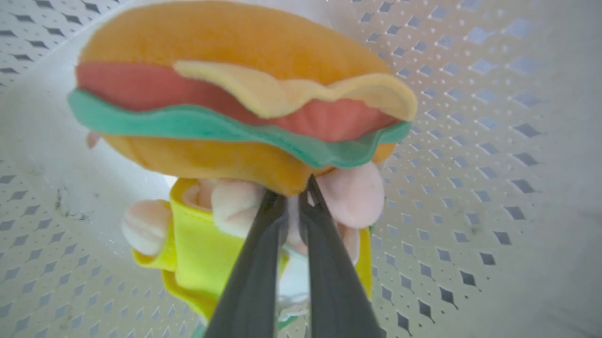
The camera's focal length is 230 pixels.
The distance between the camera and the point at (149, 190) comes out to 0.176 m.
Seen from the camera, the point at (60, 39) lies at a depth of 0.125 m.
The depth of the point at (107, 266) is 0.177 m.
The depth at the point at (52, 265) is 0.151 m.
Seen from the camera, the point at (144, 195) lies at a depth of 0.177 m.
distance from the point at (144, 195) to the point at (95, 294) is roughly 0.079 m
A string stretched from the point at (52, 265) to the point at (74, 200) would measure 0.047 m.
